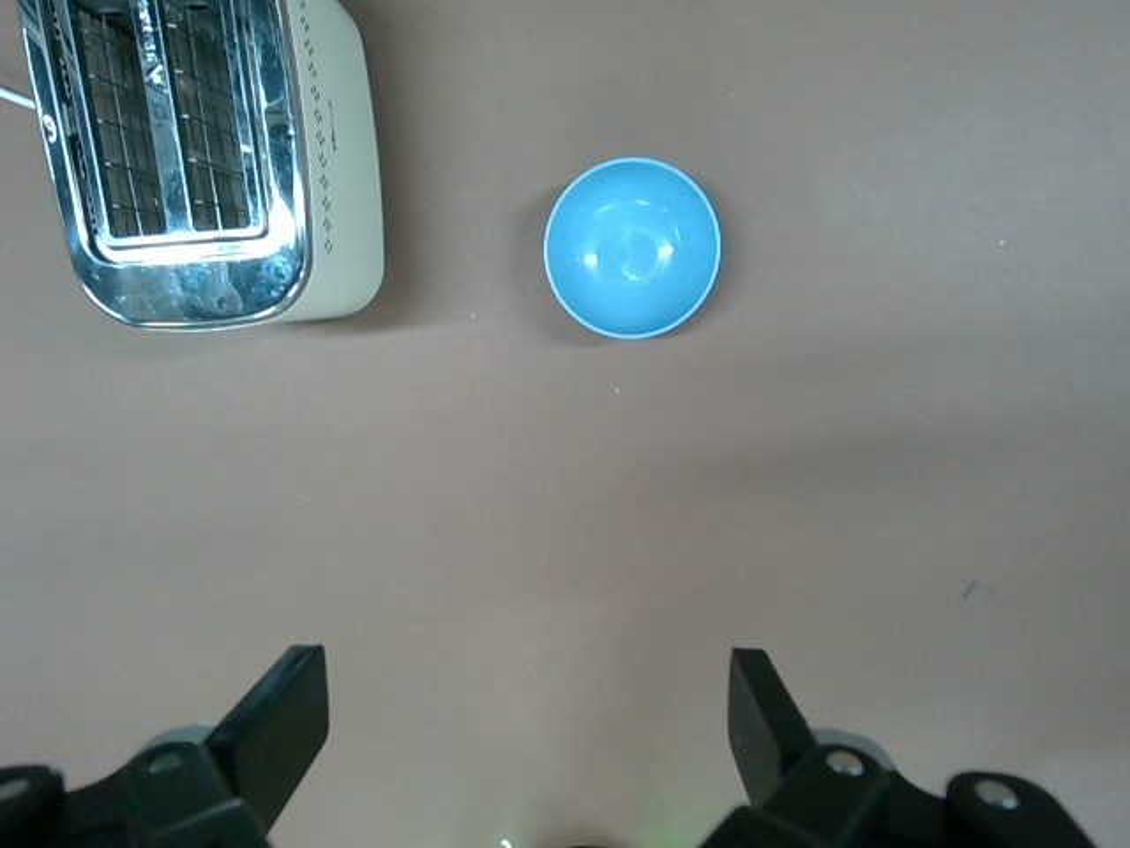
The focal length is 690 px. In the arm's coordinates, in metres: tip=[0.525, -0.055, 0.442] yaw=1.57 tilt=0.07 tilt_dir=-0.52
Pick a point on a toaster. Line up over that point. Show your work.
Toaster: pixel (209, 133)
Where the gripper would land: (576, 427)
Gap right in the image ~ -0.221 m
Gap up in the image ~ 0.211 m
Image right, in the arm's axes = (cos(yaw), sin(yaw)) = (cos(1.57), sin(1.57)) = (0.001, 1.000)
Image up, in the arm's axes = (-sin(yaw), cos(yaw)) = (-1.000, 0.001)
Move = gap right * image right + gap up * image up = -0.221 * (0.001, 1.000) + 0.211 * (-1.000, 0.001) = (-0.211, -0.221) m
Target = tip + move = (0.525, -0.055) + (-0.211, -0.221) = (0.314, -0.276) m
Length of the move = sqrt((-0.211)**2 + (-0.221)**2) = 0.306 m
Lined up to begin with (within 0.02 m)? 0.306 >= 0.02, so no
